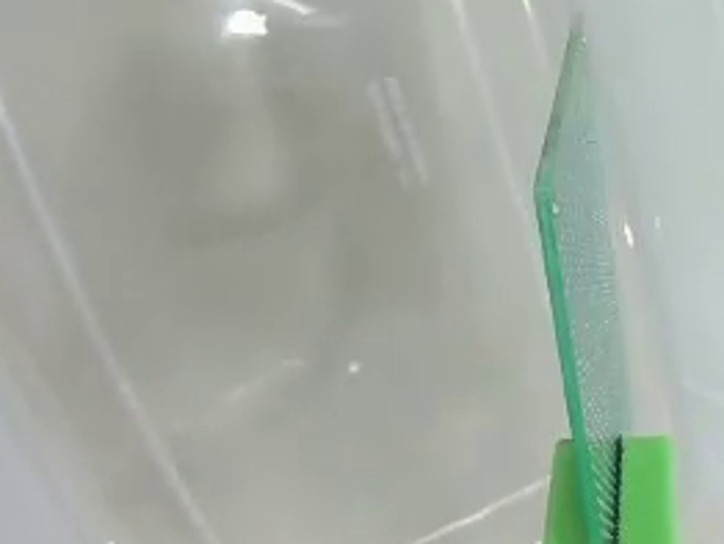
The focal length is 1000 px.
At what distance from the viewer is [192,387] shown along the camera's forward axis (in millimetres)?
267

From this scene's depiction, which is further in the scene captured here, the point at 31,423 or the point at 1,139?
the point at 31,423

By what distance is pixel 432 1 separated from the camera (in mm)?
251

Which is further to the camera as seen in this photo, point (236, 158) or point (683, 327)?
point (683, 327)

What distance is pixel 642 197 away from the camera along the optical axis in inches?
10.79

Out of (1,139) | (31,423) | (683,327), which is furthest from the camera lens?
(683,327)

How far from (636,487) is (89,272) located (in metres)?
0.17

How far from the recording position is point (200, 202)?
0.832ft

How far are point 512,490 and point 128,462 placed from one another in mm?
114

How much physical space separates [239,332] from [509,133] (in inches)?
3.54

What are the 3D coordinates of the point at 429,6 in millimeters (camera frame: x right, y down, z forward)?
(16, -68, 251)

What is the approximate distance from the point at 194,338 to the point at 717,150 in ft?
0.46

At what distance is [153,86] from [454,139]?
0.08 m

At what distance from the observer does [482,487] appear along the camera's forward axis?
0.964 ft

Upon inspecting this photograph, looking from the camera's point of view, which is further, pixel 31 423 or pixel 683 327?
pixel 683 327

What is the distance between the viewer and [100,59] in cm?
23.9

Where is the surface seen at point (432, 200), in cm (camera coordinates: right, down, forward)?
(1.9, -1.9, 26.6)

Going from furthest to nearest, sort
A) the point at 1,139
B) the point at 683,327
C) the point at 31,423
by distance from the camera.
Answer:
the point at 683,327 → the point at 31,423 → the point at 1,139

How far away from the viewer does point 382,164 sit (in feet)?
0.85

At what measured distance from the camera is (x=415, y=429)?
0.28 meters

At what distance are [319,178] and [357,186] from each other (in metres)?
0.01

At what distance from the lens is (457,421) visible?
0.29 meters

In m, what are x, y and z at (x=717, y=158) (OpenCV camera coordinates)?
(0.084, -0.027, 0.226)
